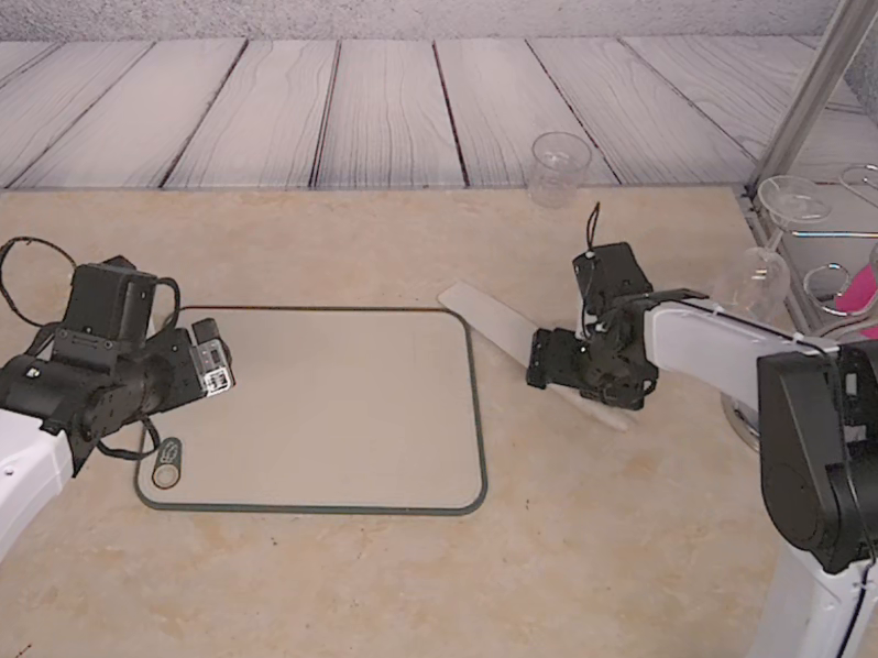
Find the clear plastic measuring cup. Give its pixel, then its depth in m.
(560, 157), 1.221 m
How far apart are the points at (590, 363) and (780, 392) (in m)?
0.336
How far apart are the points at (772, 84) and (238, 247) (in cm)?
76.9
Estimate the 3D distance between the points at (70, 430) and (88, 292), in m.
0.117
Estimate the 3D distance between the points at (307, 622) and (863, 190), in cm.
70.8
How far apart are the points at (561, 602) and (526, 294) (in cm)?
40.0
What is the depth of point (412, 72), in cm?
111.5
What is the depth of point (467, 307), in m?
1.099
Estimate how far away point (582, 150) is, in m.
1.186
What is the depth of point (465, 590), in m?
0.867
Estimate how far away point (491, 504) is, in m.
0.928
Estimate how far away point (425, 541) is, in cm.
89.6
